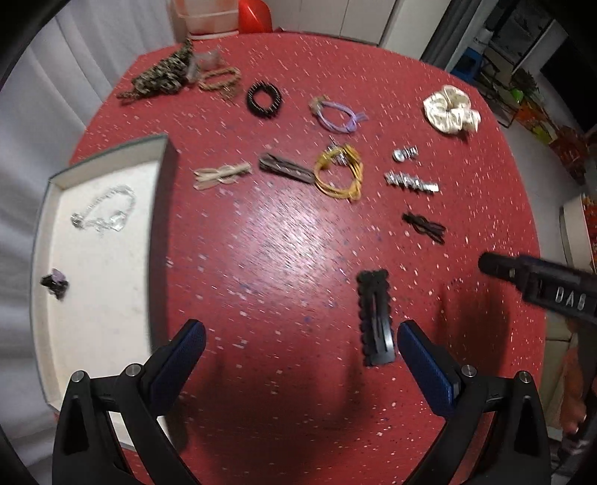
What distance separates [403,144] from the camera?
22.8 centimetres

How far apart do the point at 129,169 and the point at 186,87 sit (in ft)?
0.478

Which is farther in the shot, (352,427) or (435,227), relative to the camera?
(435,227)

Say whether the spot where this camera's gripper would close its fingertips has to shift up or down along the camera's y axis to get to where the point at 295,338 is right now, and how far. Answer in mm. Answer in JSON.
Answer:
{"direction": "down", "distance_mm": 31}

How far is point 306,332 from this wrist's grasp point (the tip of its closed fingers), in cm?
5.3

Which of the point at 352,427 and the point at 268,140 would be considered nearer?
the point at 352,427

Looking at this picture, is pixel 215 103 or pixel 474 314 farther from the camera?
pixel 215 103

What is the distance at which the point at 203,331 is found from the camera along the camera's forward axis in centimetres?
10.4

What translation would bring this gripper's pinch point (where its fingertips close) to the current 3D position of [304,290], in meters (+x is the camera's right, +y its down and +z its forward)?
(0.003, -0.007, 0.052)

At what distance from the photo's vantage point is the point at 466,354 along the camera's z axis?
0.182m

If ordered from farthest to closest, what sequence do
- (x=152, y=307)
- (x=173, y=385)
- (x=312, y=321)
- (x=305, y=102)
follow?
(x=305, y=102), (x=312, y=321), (x=152, y=307), (x=173, y=385)

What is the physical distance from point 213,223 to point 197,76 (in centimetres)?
22.5

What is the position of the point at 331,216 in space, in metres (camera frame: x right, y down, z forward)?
(0.027, -0.033, 0.198)

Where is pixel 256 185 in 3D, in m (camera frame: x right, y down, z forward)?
(-0.040, -0.062, 0.199)

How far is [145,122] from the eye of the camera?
208 millimetres

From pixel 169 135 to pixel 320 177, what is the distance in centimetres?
17.8

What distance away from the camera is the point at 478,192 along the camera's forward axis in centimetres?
22.8

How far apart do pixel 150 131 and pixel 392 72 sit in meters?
0.373

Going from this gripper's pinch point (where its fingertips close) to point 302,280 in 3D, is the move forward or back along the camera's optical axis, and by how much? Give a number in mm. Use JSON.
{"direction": "forward", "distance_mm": 54}

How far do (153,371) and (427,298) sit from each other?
0.702ft

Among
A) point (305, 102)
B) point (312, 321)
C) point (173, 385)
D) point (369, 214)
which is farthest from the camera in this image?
point (305, 102)

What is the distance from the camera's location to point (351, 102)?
236 millimetres

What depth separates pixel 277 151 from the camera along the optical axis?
0.685ft

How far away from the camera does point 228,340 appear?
169 millimetres

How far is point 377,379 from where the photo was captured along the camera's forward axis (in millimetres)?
171

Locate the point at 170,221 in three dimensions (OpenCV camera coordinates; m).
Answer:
(-0.118, -0.030, 0.185)

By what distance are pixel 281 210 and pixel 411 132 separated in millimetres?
197
